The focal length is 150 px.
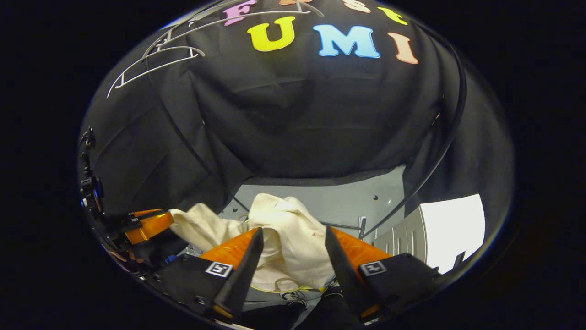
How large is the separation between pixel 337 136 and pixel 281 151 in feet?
1.387

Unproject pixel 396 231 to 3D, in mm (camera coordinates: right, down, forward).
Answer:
(422, 298, 447)

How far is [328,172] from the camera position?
4.055 ft

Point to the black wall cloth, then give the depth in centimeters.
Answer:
(297, 114), 83.0 centimeters

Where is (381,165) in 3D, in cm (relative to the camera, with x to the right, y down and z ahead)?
(76.3, -3.3, 112.9)

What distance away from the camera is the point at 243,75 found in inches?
24.95

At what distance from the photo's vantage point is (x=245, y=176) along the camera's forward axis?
1298 millimetres

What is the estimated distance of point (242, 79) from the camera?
2.147ft

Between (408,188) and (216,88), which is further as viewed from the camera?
(408,188)

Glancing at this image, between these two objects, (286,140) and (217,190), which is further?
(217,190)

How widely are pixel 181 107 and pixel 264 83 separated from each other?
0.568 metres

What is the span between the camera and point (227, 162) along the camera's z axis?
1076 millimetres

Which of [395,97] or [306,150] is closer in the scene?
[395,97]

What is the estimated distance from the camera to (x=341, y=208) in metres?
1.050

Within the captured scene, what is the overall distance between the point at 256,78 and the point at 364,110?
665 millimetres

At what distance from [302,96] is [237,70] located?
16.98 inches

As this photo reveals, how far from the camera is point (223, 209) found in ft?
4.282

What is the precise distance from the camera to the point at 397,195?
991 mm
